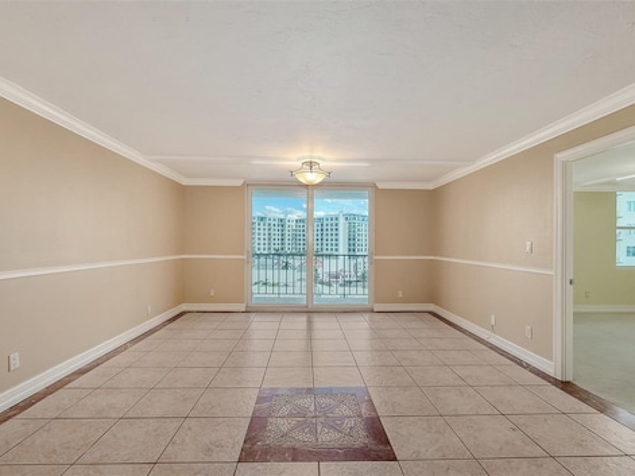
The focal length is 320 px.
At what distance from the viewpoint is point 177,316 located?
17.7 ft

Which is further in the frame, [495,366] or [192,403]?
[495,366]

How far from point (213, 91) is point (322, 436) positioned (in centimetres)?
256

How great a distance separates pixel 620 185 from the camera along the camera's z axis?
235 inches

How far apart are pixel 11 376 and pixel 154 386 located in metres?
1.01

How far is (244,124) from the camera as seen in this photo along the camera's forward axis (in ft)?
10.0

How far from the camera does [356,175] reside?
212 inches

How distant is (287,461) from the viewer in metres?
1.89

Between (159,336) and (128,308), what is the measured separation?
1.84 feet

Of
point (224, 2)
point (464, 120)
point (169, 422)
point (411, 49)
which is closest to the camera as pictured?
point (224, 2)

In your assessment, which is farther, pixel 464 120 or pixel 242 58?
pixel 464 120

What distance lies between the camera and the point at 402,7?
1546mm

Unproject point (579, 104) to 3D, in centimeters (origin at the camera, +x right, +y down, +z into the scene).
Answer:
(210, -107, 261)

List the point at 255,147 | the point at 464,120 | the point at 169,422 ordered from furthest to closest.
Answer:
the point at 255,147
the point at 464,120
the point at 169,422

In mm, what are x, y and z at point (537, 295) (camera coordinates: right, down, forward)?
(2287, 603, 3374)

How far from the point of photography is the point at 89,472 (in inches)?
70.1

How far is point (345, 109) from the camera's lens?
2.71 m

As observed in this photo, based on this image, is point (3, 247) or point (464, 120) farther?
point (464, 120)

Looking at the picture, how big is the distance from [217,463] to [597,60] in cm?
332

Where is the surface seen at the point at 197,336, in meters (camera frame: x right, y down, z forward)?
(-1.62, 1.32, 4.30)

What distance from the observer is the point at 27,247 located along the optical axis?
257 centimetres

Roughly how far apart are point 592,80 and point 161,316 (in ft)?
18.2

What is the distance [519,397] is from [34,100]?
4.63m
